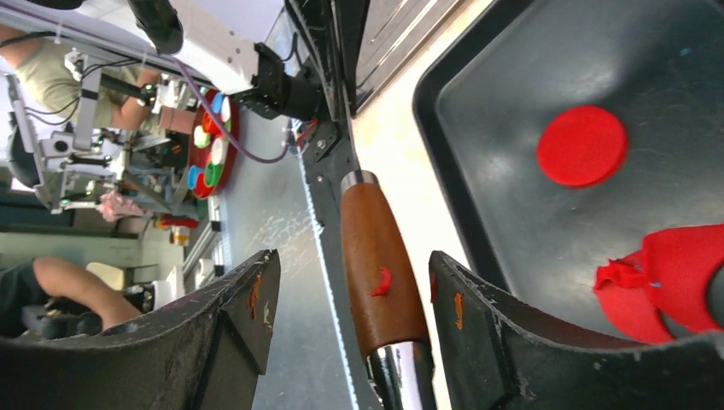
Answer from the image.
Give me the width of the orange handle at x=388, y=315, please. 0.023 meters
